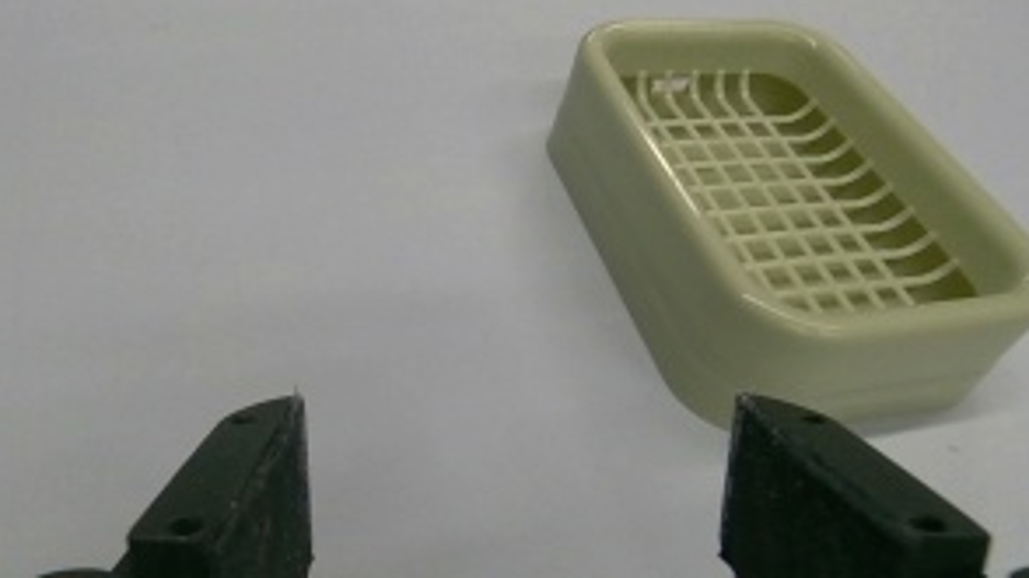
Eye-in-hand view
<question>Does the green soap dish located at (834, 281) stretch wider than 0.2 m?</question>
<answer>No.</answer>
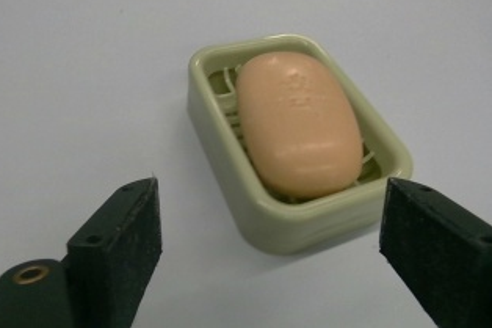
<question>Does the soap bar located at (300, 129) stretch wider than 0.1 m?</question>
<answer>No.</answer>
